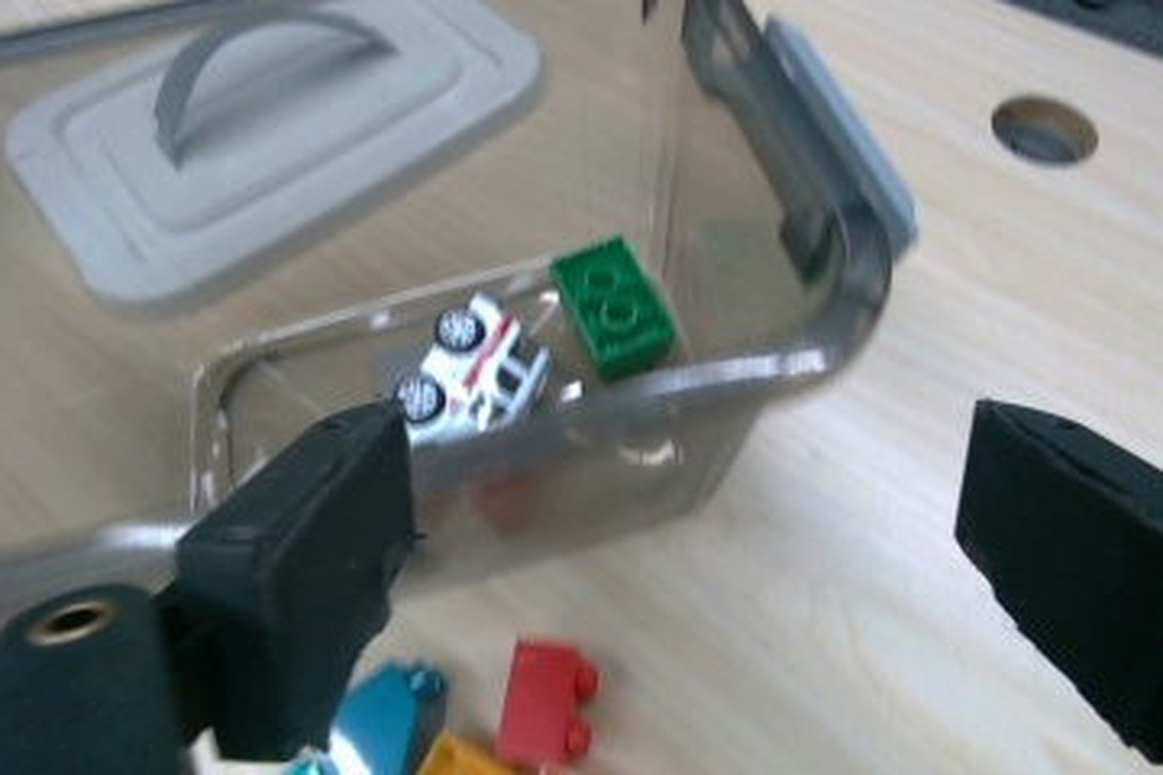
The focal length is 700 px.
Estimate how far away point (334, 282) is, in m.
0.31
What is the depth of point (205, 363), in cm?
29.0
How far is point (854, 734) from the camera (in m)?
0.22
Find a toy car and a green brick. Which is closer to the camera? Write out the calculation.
Toy car: at (473, 366), depth ≈ 23.6 cm
Green brick: at (615, 305), depth ≈ 26.5 cm
Comparison: 23.6 < 26.5
Closer to the camera: toy car
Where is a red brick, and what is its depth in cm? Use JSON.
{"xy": [541, 695], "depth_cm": 19.7}
